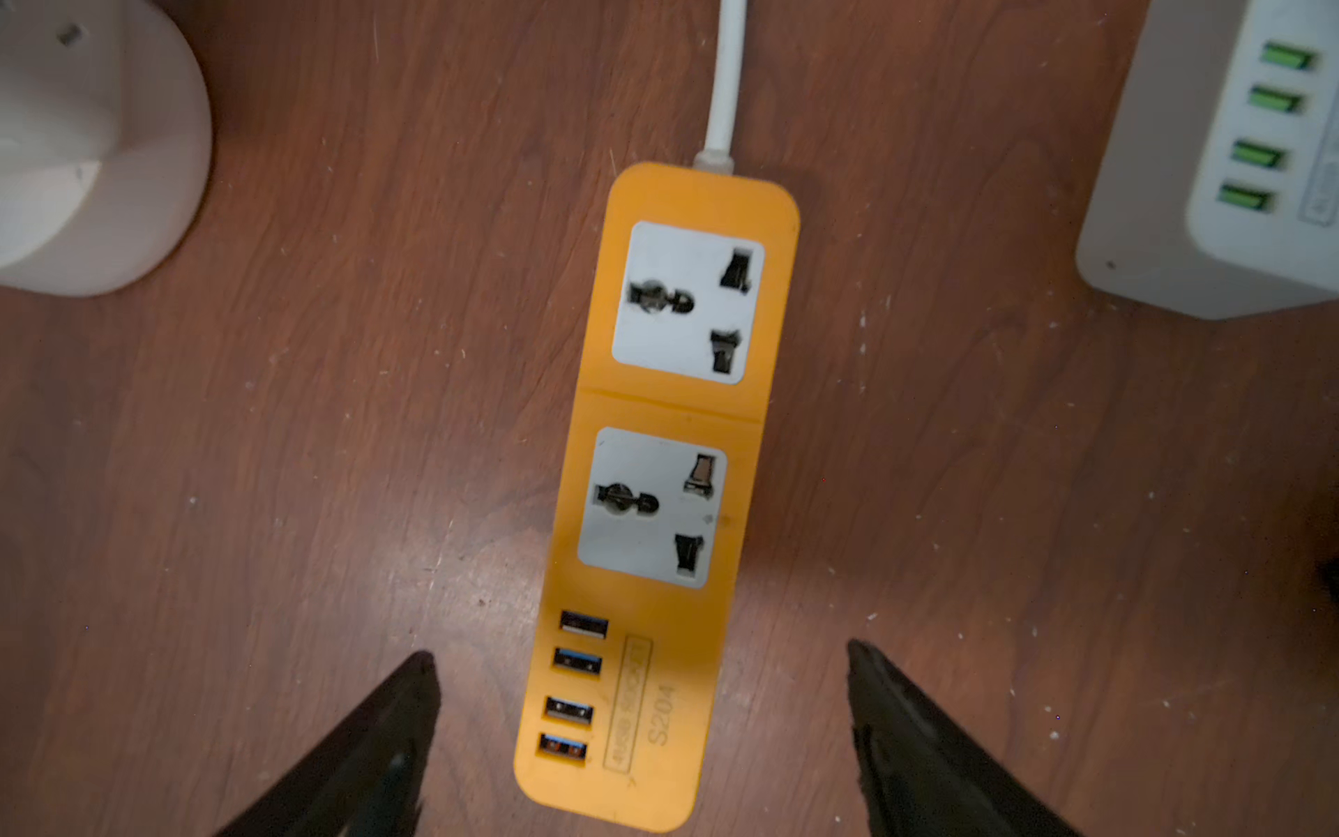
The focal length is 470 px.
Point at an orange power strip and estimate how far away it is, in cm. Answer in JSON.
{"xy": [656, 405], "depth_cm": 11.7}
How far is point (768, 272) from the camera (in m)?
0.12
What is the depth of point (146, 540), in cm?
16.1
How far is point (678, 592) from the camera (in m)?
0.12
